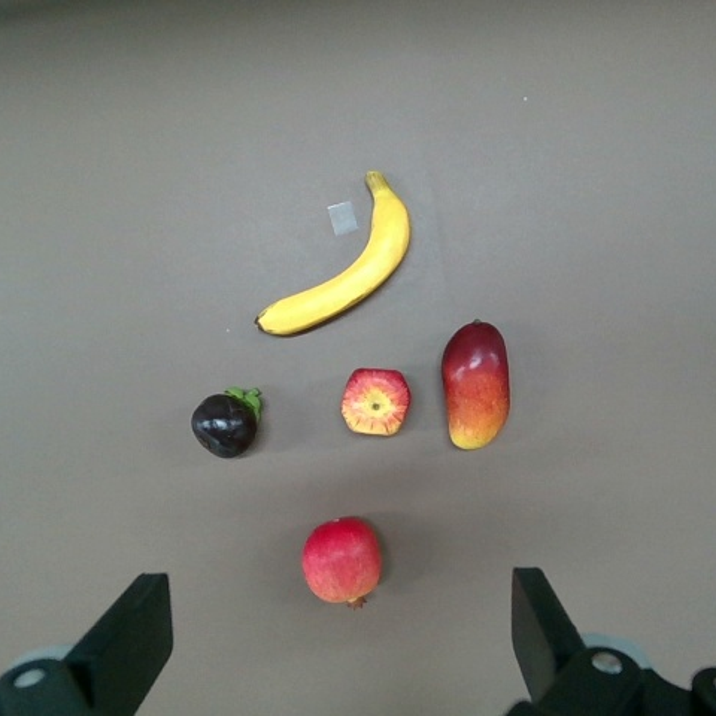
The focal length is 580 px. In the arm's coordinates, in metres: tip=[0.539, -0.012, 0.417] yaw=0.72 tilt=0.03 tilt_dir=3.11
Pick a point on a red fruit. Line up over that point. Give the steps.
Red fruit: pixel (342, 551)
Spot straight below the gripper: (379, 405)
Error right in the picture ≈ -0.037 m
Error up in the picture ≈ -0.134 m
Picture right, in the arm's axes = (cos(yaw), sin(yaw)) = (cos(0.72), sin(0.72)) = (0.752, 0.659)
Picture up, in the arm's axes = (-sin(yaw), cos(yaw)) = (-0.659, 0.752)
Move = error right × picture right + error up × picture up = -0.037 × (0.752, 0.659) + (-0.134) × (-0.659, 0.752) = (0.060, -0.125) m
Goal = tip + move = (0.539, -0.012) + (0.060, -0.125) = (0.599, -0.137) m
Distance to move = √(0.060² + (-0.125)²) = 0.139 m
Lined up to begin with (within 0.02 m)? 0.139 ≥ 0.02, so no
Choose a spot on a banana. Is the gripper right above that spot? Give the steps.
Banana: pixel (312, 306)
Spot straight below the gripper: (379, 405)
Error right in the picture ≈ -0.063 m
Error up in the picture ≈ 0.092 m
Picture right, in the arm's axes = (cos(yaw), sin(yaw)) = (cos(0.72), sin(0.72)) = (0.752, 0.659)
Picture up, in the arm's axes = (-sin(yaw), cos(yaw)) = (-0.659, 0.752)
Move = error right × picture right + error up × picture up = -0.063 × (0.752, 0.659) + 0.092 × (-0.659, 0.752) = (-0.108, 0.028) m
Goal = tip + move = (0.539, -0.012) + (-0.108, 0.028) = (0.431, 0.016) m
Distance to move = √((-0.108)² + 0.028²) = 0.112 m
Lined up (within 0.02 m)? 0.112 ≥ 0.02, so no
